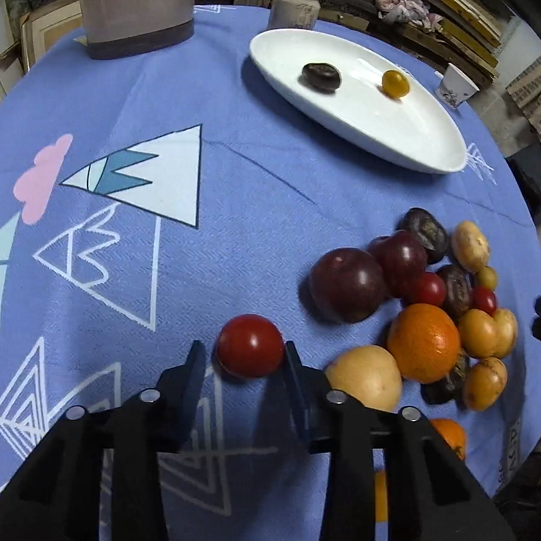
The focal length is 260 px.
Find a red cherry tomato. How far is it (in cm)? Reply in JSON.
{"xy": [249, 345], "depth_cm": 10.5}
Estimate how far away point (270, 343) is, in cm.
10.8
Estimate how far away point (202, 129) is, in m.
0.164
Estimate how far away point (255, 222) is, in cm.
14.8
